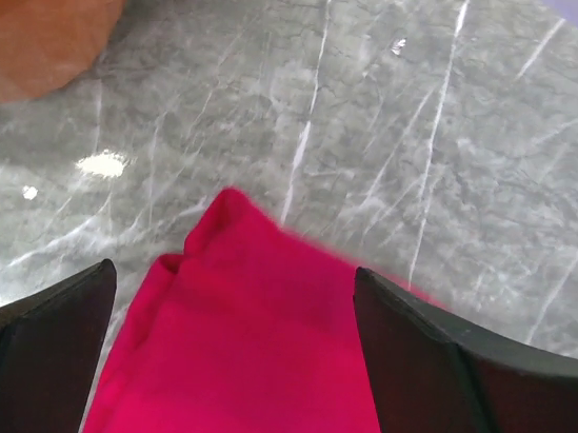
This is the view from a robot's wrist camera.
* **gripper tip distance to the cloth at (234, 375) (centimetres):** 13
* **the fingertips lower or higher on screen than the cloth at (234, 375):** higher
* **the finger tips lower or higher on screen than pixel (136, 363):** higher
